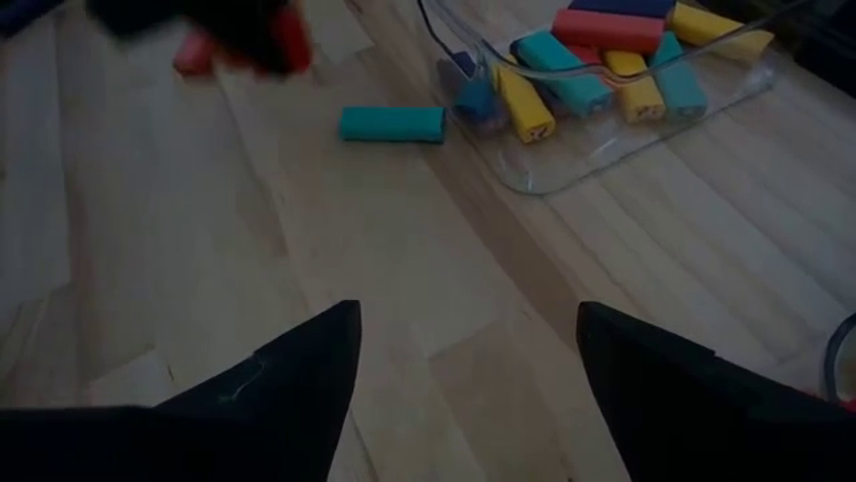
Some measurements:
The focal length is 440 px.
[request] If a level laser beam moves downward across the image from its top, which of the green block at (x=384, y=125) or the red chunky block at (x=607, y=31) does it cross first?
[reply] the red chunky block
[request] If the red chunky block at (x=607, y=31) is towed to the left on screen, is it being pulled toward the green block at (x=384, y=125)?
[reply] yes
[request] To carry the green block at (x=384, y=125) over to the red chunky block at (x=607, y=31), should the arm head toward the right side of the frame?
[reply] yes
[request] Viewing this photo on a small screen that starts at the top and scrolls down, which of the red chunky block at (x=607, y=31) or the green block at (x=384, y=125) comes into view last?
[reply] the green block
